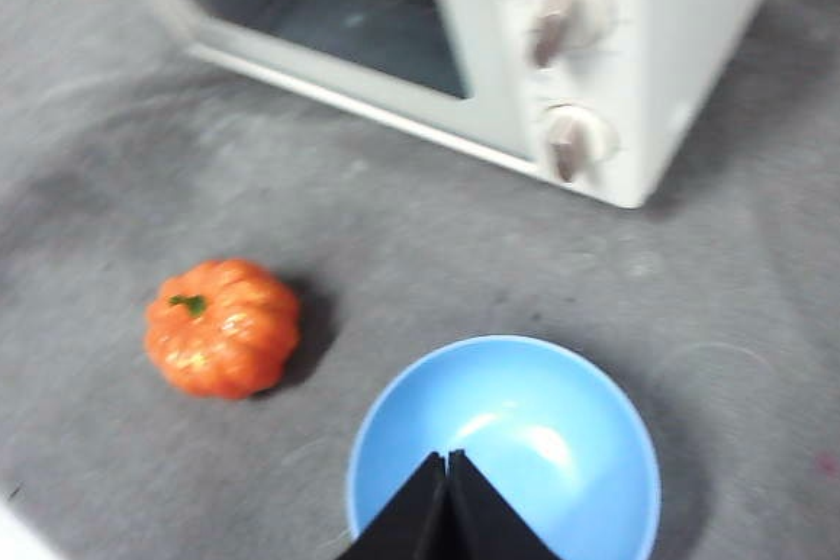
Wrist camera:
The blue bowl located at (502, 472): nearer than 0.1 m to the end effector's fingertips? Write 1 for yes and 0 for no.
0

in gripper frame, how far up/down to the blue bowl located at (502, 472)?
0.125 m down

